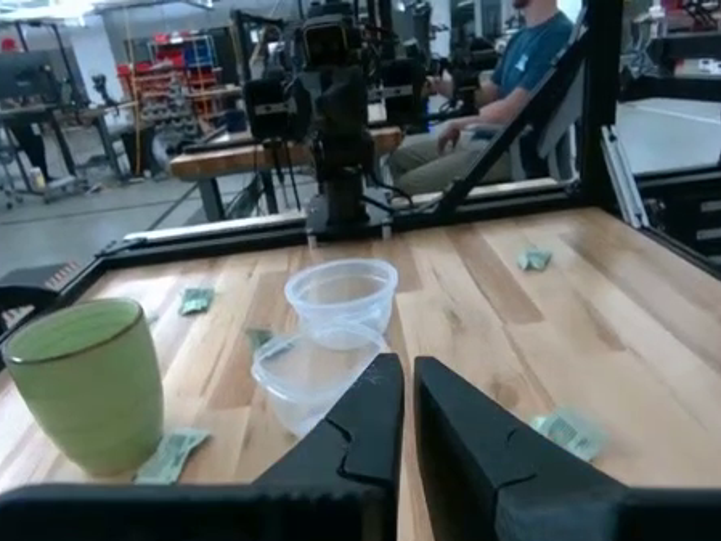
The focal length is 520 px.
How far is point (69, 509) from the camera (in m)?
0.035
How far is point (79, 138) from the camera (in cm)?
473.7
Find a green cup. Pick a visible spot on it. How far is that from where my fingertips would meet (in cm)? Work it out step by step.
Where the fingertips would meet: at (413, 384), depth ≈ 11.0 cm
Green cup: at (81, 360), depth ≈ 32.7 cm
Ahead = object depth - fingertip depth = 32.7 - 11.0 = 21.7 cm
Right of the fingertips ≈ -19.0 cm
Down from the fingertips ≈ 2.3 cm
Distance = √(ahead² + right² + down²) = √(21.7² + (-19.0)² + 2.3²) = 28.9 cm
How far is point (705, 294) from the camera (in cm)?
49.7
